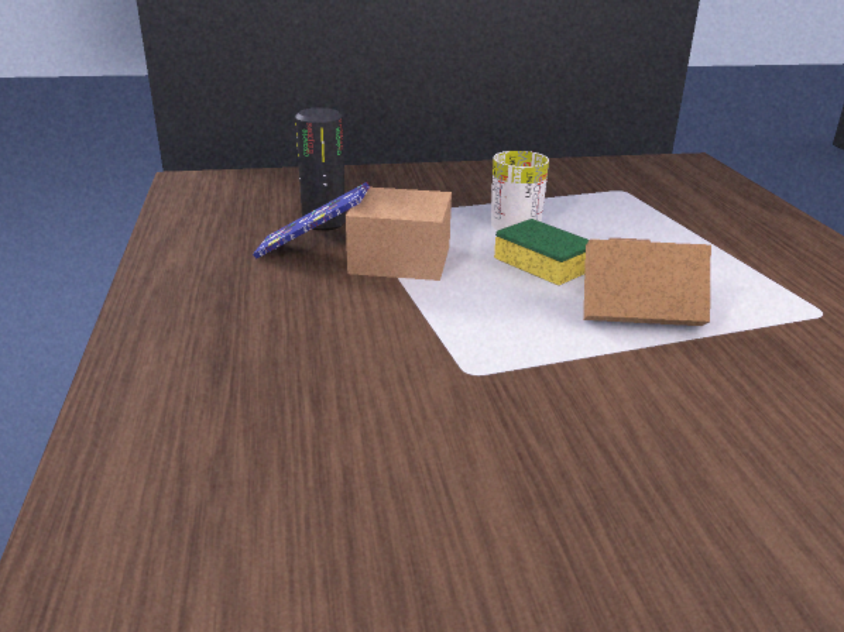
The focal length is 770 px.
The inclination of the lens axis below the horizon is 28°.
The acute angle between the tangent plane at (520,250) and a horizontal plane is 88°.
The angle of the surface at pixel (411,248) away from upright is 0°.
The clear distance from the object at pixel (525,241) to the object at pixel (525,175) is 3.2 centimetres.
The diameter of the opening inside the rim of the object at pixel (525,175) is 6.2 centimetres.
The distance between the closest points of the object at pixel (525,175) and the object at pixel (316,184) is 17.5 centimetres.
